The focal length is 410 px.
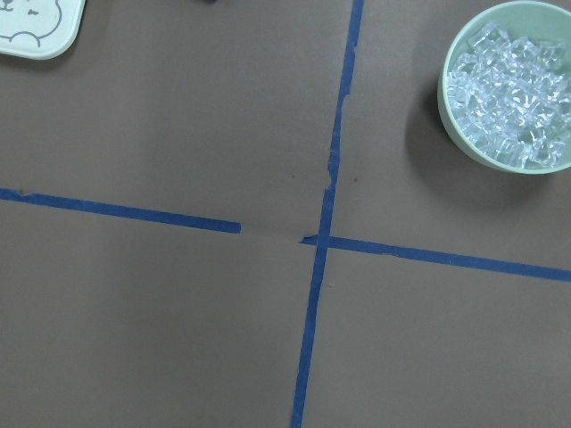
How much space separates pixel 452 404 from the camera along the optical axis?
352 millimetres

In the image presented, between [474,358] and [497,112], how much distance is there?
0.208 meters

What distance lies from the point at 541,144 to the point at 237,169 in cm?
25.0

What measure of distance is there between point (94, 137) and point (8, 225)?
0.105m

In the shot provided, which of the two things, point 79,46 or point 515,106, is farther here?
point 79,46

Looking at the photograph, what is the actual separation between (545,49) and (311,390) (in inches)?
13.55

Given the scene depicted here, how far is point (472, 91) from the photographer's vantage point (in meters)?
0.334

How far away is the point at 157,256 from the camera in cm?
35.7

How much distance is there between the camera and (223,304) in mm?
355

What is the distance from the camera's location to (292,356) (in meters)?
0.353

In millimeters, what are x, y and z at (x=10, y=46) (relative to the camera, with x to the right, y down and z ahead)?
(-245, -147, 364)

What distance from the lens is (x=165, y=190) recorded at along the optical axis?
1.182 ft

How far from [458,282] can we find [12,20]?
45.8 cm

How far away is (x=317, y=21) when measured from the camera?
372mm

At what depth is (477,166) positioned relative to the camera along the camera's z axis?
14.40 inches

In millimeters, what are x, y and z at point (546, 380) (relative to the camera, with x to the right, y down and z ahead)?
(224, 145, 354)

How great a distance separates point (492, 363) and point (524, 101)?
223mm

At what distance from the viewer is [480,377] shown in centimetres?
35.4

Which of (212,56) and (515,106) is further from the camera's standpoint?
(212,56)

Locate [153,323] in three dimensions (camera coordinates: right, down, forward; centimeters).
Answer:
(-11.4, 9.5, 35.3)
